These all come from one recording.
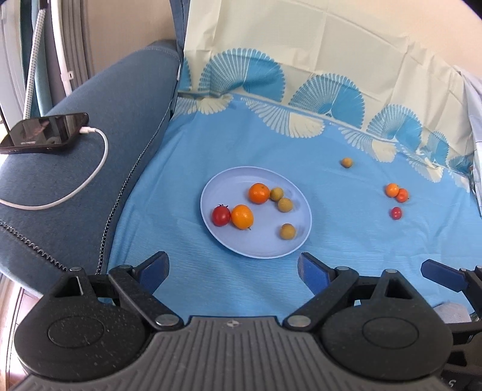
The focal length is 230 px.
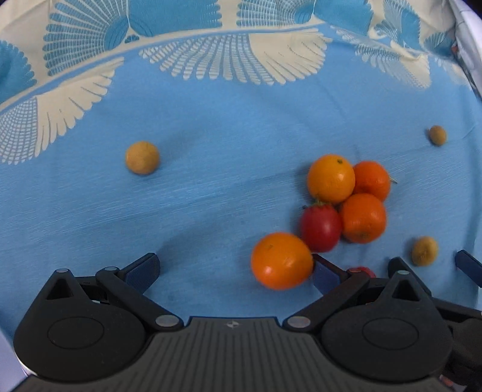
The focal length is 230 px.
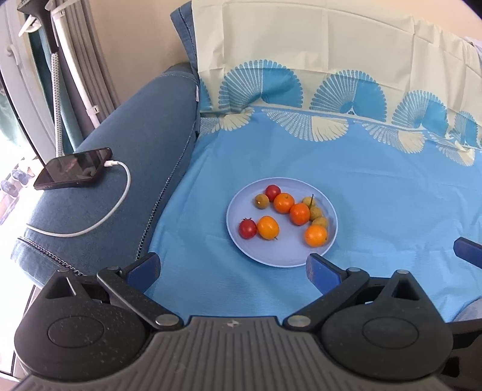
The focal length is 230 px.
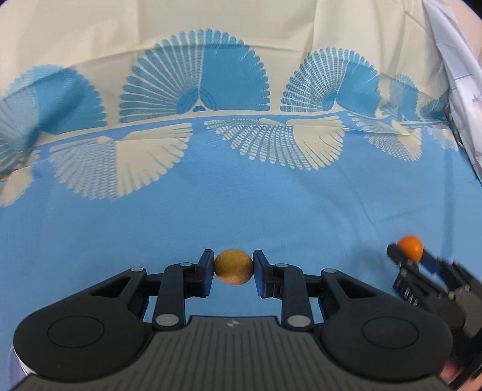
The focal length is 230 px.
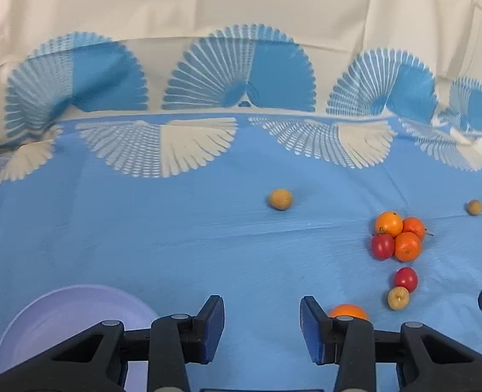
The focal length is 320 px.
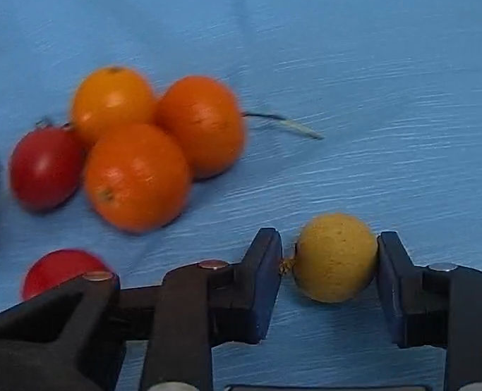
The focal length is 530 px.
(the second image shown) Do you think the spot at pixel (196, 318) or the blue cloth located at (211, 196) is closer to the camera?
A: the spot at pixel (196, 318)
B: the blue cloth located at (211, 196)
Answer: A
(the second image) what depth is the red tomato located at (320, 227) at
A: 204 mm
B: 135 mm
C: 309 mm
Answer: B
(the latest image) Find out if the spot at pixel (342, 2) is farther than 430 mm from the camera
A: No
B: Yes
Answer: A
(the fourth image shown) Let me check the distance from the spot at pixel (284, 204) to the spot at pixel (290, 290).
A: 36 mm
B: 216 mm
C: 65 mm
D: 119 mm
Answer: B
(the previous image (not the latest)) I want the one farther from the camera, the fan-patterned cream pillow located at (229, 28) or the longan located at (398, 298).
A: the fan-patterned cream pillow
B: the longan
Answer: A
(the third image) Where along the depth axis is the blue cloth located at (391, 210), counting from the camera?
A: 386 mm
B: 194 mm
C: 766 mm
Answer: A
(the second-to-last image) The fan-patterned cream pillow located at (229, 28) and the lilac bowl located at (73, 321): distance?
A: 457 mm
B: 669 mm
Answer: A
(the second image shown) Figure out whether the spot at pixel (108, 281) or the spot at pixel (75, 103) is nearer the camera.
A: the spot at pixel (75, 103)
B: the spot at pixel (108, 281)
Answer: B
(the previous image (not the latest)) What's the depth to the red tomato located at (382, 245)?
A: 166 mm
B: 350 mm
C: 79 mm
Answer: B
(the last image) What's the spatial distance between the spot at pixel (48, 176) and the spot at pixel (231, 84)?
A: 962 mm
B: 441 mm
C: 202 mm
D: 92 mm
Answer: D
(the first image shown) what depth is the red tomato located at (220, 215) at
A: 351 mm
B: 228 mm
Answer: A
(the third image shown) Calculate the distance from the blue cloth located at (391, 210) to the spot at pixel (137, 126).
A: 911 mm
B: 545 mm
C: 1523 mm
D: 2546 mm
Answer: B
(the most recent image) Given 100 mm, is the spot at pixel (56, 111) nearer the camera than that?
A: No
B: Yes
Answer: A
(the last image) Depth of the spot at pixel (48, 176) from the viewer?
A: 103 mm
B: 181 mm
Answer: B
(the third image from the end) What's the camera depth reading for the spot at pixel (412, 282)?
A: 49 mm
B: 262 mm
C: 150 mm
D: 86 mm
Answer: C
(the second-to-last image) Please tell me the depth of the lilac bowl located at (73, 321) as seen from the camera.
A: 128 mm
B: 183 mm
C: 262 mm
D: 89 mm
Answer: C
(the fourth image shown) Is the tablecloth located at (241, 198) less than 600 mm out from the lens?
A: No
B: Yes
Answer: B
